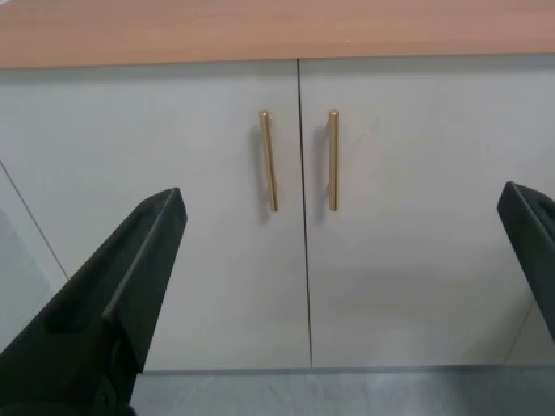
Give the 3D distance separating point (287, 222) and point (370, 335). A rough figure will do. Write numbers in words.
Answer: Thirty-two centimetres
i need the depth for point (287, 222)
A rough figure will do. Write numbers in words.
Answer: Sixty-two centimetres
point (495, 349) further than 40 centimetres from cam
Answer: Yes
How far does the camera sit from point (331, 194)? A rough figure will do. Write numbers in words.
Answer: Fifty-four centimetres
camera-to-point (370, 335) minus camera-to-point (251, 110)? A rough figure will do. Write numbers in words.
Answer: Twenty-nine centimetres
depth of point (490, 145)
A rough figure will do. Write numbers in words.
Answer: Fifty-two centimetres
Find the distance between point (139, 78) and the camera. A rough figure will do. Write numbers in words.
Answer: Forty-nine centimetres
